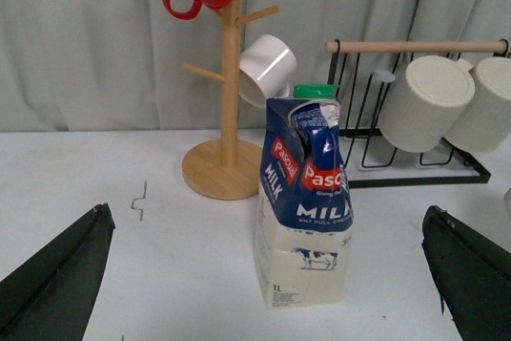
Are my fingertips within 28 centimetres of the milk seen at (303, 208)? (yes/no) Yes
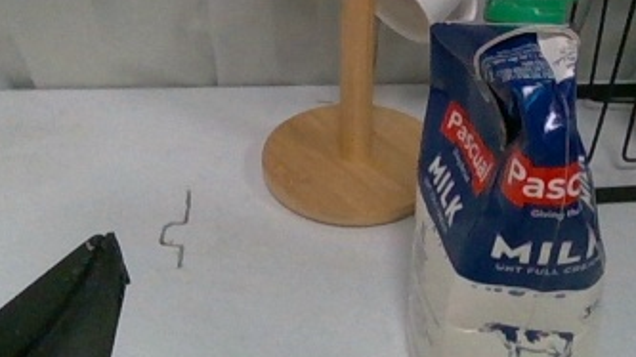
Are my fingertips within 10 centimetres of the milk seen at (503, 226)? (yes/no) No
